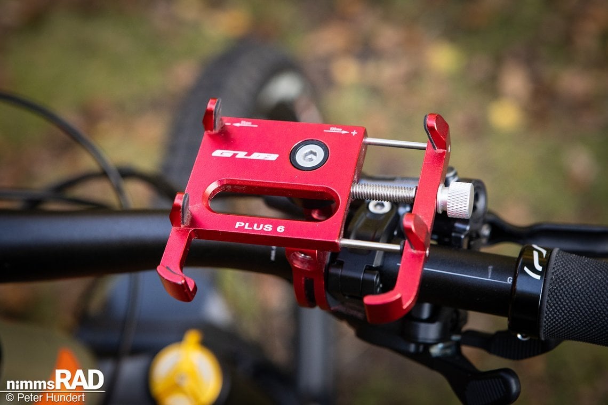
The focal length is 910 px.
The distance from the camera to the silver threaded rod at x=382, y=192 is 33.0 cm.
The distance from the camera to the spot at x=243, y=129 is 35.7 cm.
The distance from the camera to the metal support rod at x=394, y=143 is 34.1 cm.
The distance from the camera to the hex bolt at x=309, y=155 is 34.2 cm.
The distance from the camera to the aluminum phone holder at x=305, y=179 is 33.4 cm.
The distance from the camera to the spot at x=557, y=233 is 37.7 cm.
